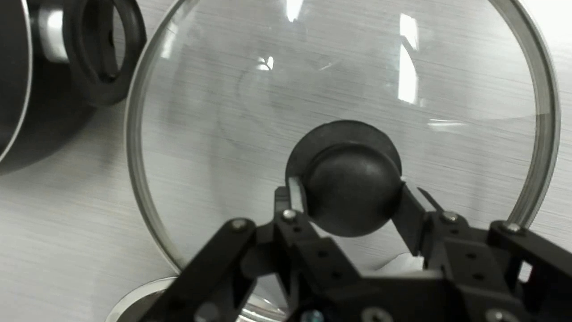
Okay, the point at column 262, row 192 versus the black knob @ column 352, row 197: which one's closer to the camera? black knob @ column 352, row 197
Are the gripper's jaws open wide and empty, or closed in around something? The jaws are closed in around something.
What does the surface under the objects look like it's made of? It looks like pale grey wood or a wood-grain laminate.
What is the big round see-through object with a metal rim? It is a lid for a pot or pan.
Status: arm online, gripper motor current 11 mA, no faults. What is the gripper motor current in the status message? The gripper motor current is 11 mA.
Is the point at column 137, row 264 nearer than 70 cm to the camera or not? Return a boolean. true
